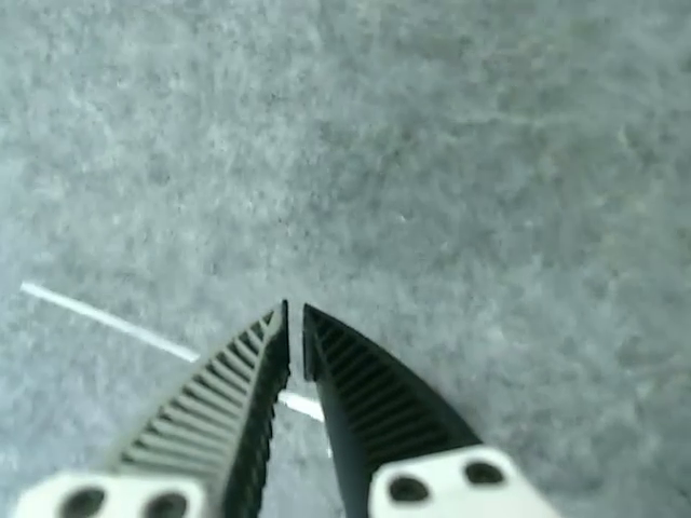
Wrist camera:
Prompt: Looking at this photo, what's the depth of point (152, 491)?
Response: 0.071 m

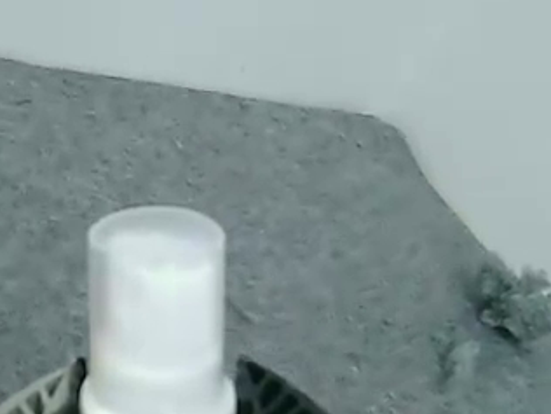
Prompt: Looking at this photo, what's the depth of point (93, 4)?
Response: 0.602 m

